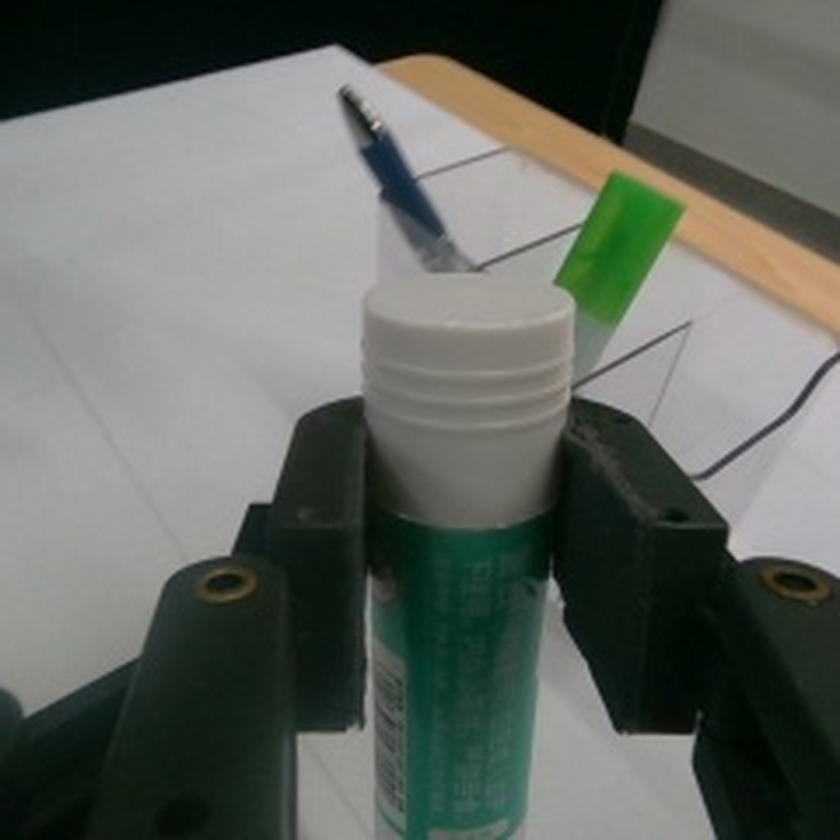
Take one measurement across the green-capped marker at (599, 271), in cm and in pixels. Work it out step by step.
Physical size ≈ 2.3 cm
Edge pixels: (569, 255), (637, 292)
Size in the image = √((637 − 569)² + (292 − 255)²) = 77 px
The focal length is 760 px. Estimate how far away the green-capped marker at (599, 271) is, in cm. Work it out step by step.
Depth = focal length × physical size / size in the image = 760 × 2.3 / 77 = 22.7 cm
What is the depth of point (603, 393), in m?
0.220
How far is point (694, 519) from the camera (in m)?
0.075
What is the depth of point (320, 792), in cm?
20.5
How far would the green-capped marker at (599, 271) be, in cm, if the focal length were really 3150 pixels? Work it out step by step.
Depth = focal length × physical size / size in the image = 3150 × 2.3 / 77 = 94.1 cm
